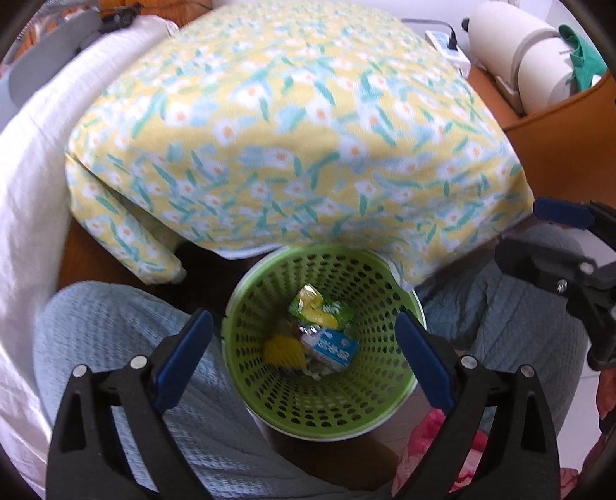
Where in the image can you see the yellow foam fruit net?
[284,351]

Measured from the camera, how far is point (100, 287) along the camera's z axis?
0.13 meters

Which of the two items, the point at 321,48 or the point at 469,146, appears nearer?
the point at 469,146

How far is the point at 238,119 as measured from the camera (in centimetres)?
12.6

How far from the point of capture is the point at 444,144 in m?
0.13

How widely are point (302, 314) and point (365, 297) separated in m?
0.12

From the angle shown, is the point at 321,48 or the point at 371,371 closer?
the point at 321,48

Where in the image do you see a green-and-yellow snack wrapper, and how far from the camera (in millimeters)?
(315, 308), 434 millimeters

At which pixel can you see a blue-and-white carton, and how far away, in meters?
(333, 349), 0.435 meters

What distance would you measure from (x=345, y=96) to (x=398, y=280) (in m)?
0.24

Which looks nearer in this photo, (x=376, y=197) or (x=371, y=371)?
(x=376, y=197)

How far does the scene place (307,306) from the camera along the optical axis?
44.2 cm

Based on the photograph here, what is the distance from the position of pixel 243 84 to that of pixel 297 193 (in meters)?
0.09

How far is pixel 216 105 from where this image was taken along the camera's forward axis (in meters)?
0.12

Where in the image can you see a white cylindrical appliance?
[521,72]

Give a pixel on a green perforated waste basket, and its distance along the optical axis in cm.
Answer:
[323,409], 31.7 cm

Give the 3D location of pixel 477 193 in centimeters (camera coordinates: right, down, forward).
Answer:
(14.3, -4.8, 16.1)

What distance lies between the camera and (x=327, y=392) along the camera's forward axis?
15.94 inches

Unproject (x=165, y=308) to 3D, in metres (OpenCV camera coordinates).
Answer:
(-0.113, 0.046, 0.162)

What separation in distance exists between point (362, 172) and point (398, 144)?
3.5 centimetres

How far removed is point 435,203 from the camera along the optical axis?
181 mm

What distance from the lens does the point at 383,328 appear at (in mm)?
389
